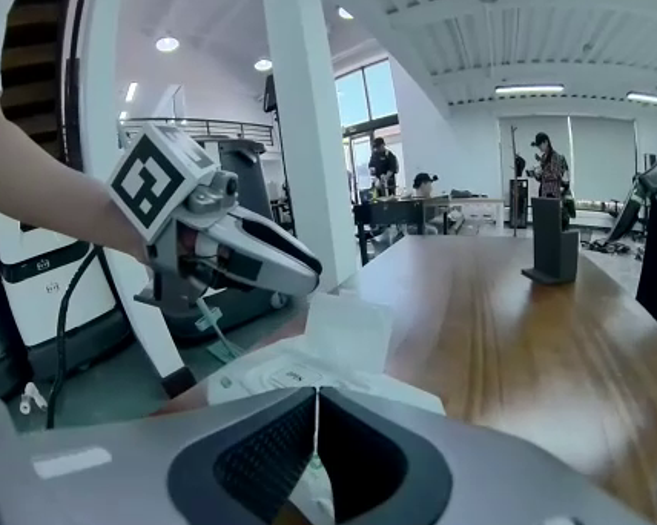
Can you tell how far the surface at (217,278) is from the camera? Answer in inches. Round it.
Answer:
Around 8 in.
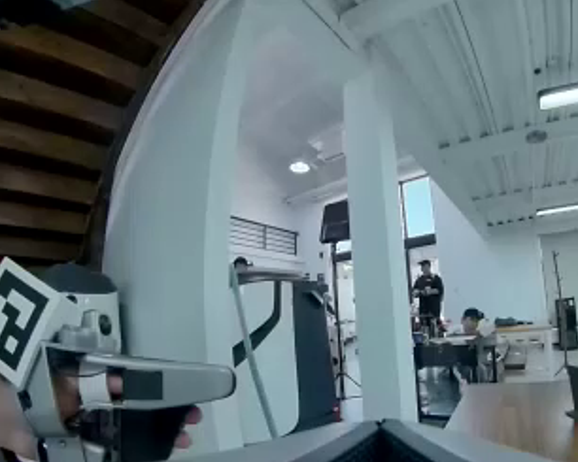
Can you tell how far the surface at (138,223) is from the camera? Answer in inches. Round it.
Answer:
Around 63 in.
